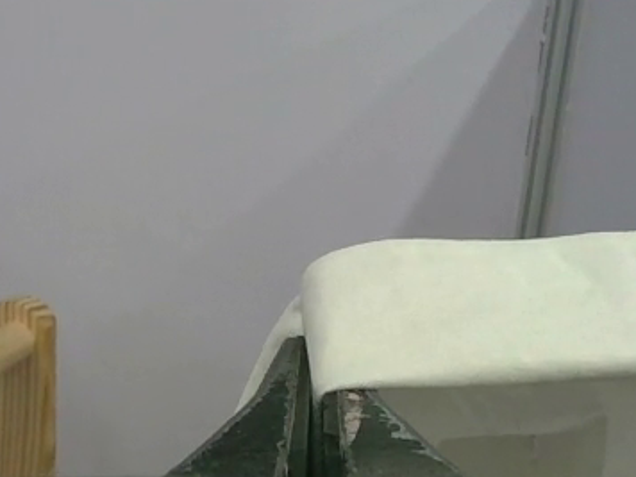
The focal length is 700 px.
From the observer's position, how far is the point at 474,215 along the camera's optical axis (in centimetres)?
89.2

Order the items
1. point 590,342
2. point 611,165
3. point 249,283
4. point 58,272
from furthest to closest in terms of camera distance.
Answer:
point 611,165
point 249,283
point 58,272
point 590,342

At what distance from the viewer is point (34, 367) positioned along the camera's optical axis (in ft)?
1.70

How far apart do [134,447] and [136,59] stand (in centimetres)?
39.9

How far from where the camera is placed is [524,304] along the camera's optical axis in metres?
0.14

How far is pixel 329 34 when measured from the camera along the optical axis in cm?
74.1

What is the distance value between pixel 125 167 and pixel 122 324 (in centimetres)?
15.8

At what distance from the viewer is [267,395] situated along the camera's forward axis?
4.18 inches

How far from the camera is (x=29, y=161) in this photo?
630 mm

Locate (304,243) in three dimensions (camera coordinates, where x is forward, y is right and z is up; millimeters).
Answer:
(783, -15, -6)

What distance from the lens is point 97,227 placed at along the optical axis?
0.67m

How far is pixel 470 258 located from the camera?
5.67 inches

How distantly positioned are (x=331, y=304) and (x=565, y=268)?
0.167 feet

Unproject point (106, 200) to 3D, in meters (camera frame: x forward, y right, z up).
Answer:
(0.669, -0.202, 0.036)

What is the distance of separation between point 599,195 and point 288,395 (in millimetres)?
859

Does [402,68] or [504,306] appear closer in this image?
[504,306]

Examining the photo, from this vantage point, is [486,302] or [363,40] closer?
[486,302]

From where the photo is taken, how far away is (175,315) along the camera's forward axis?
72.9 cm

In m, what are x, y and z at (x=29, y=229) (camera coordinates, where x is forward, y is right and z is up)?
(0.641, -0.264, 0.008)

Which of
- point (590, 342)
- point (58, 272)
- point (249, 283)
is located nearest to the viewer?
point (590, 342)

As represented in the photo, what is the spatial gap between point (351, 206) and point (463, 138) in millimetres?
175

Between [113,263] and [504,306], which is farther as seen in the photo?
[113,263]

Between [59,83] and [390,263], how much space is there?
562mm
